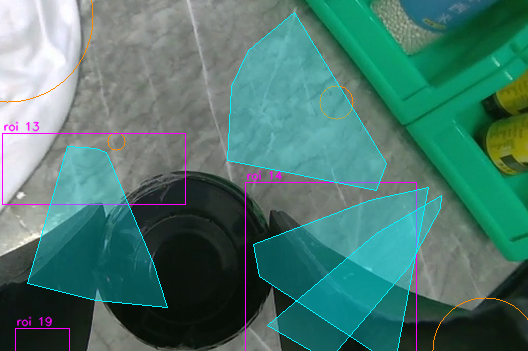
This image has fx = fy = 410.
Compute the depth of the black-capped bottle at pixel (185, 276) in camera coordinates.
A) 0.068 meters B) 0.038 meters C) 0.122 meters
C)
